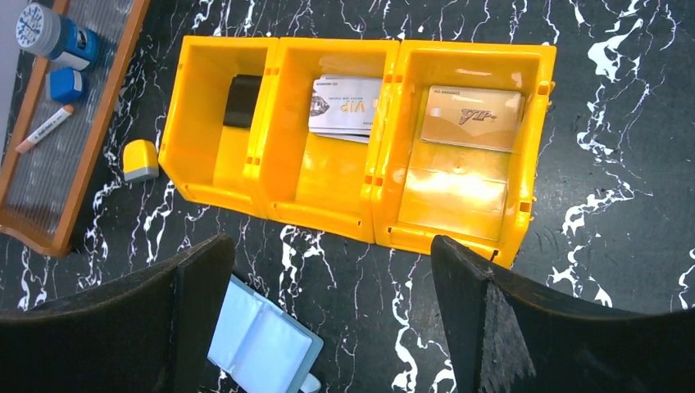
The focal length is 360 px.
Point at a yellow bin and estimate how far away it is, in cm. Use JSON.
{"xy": [455, 191], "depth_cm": 35.0}
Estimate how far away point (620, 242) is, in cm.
30.3
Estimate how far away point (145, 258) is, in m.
0.480
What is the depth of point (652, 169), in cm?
29.9
